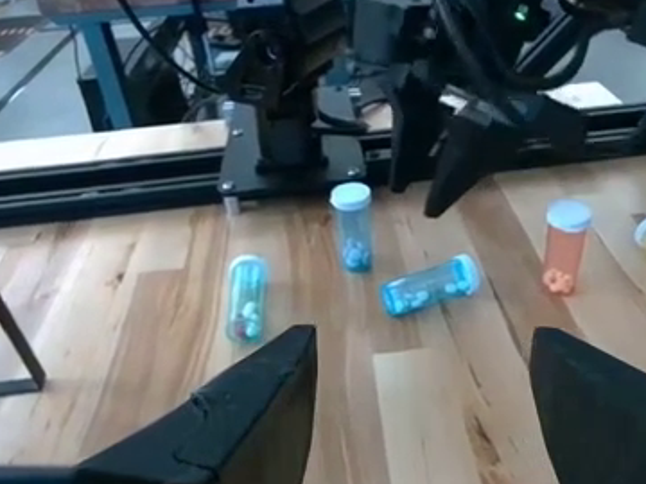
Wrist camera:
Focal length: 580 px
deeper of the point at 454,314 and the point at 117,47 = The point at 117,47
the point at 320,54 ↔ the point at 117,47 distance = 123.2 centimetres
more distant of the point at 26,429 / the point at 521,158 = The point at 521,158
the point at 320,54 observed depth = 45.6 centimetres
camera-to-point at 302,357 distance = 9.0 centimetres
